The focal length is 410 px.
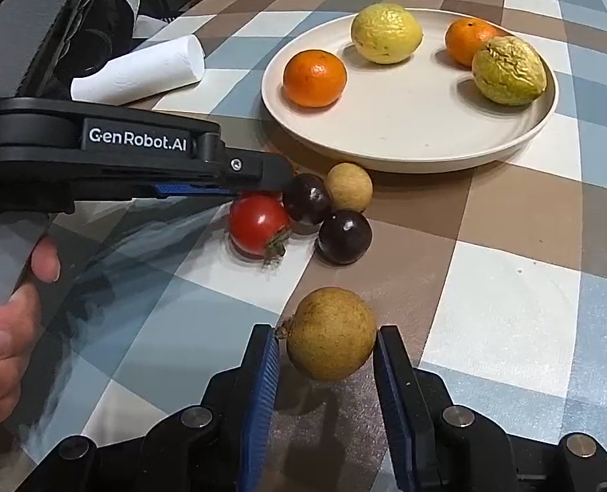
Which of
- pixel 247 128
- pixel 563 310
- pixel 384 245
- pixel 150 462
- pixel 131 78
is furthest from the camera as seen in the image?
pixel 131 78

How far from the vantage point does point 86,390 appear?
18.2cm

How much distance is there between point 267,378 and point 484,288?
118mm

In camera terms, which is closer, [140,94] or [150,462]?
[150,462]

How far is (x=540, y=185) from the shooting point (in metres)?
0.203

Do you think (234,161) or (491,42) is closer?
(234,161)

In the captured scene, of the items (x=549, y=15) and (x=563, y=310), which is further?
(x=549, y=15)

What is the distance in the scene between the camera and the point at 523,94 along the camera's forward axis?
0.216 m

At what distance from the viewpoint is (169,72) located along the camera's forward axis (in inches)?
12.41

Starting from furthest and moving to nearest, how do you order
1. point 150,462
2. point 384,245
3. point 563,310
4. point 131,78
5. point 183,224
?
1. point 131,78
2. point 183,224
3. point 384,245
4. point 563,310
5. point 150,462

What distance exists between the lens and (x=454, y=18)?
0.288 metres

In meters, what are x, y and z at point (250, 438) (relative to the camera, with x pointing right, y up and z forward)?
(-0.011, -0.040, 0.079)

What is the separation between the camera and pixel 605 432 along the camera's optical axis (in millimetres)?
123

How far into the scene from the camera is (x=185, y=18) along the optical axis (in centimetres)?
46.3

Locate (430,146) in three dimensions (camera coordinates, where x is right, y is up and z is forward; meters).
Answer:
(0.075, 0.059, 0.231)

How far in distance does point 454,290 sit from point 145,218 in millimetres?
185

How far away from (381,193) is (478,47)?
4.90 inches

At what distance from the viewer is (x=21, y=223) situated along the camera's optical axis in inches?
4.46

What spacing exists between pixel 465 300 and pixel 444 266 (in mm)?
20

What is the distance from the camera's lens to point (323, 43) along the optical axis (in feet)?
1.007

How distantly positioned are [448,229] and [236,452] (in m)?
0.159

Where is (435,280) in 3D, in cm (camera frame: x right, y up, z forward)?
(6.1, -1.6, 18.4)

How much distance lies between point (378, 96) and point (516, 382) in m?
0.204
